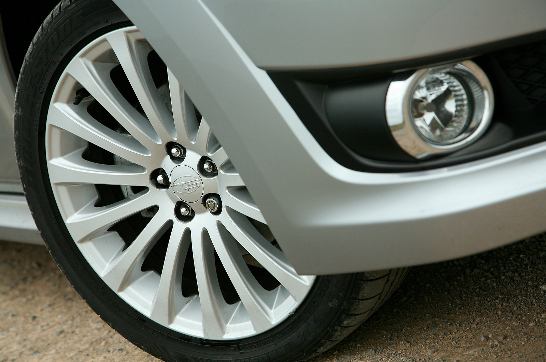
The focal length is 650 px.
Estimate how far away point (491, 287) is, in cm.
112.7
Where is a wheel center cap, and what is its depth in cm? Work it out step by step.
Position in the image: (187, 183)
Opposite edges: (176, 166), (197, 200)
Size in the image = √((197 − 176)² + (200 − 166)²) = 40 px
Actual size ≈ 6.1 cm
Distance from the camera = focal length × actual size ÷ size in the image = 650 × 6.1 ÷ 40 = 99.1 cm
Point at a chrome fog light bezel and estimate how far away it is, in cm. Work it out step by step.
Position in the image: (406, 119)
Opposite edges: (389, 126), (492, 89)
Size in the image = √((492 − 389)² + (126 − 89)²) = 109 px
Actual size ≈ 13.0 cm
Distance from the camera = focal length × actual size ÷ size in the image = 650 × 13.0 ÷ 109 = 77.5 cm
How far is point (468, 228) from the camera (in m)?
0.77
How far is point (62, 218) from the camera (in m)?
1.14
